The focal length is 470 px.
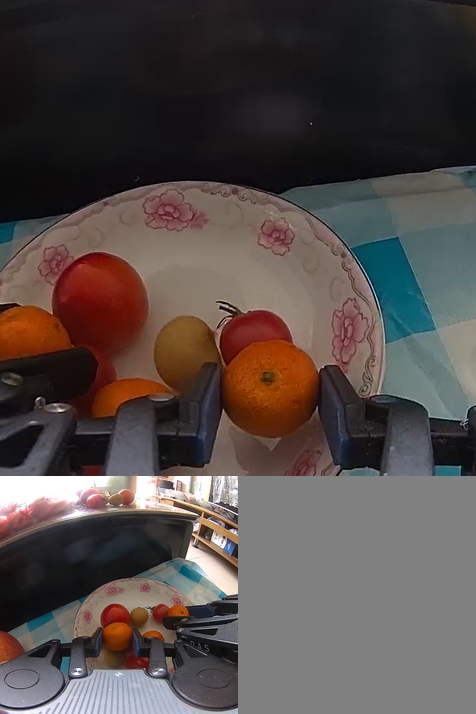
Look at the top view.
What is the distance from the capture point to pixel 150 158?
256 mm

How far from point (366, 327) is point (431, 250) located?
8.0 centimetres

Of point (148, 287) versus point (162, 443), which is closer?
point (162, 443)

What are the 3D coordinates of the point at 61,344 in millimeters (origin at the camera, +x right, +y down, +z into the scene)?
(-64, 38, 161)

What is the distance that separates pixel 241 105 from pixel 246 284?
90 mm

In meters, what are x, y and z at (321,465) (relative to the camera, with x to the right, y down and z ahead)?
(0.025, 0.070, 0.133)

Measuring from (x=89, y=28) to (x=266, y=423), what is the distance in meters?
0.187

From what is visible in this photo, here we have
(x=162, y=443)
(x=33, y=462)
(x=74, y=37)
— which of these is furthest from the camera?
(x=74, y=37)

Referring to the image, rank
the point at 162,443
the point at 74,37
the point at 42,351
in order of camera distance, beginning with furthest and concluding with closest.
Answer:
the point at 74,37 > the point at 42,351 > the point at 162,443

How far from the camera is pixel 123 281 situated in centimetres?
18.8

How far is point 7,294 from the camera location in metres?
0.206

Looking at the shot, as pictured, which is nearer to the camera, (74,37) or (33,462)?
(33,462)

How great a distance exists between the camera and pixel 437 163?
0.254 m

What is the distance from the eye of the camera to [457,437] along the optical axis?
0.268 feet

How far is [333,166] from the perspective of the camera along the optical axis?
0.259 meters

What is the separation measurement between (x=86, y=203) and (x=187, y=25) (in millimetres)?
126

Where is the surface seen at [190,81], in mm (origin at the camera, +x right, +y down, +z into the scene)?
(-24, -76, 224)

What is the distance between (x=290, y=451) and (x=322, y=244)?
86 mm

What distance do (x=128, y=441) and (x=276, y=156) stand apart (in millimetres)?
199

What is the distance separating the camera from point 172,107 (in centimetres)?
23.5

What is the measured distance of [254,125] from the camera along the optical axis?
242 mm

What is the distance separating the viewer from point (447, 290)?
205 millimetres
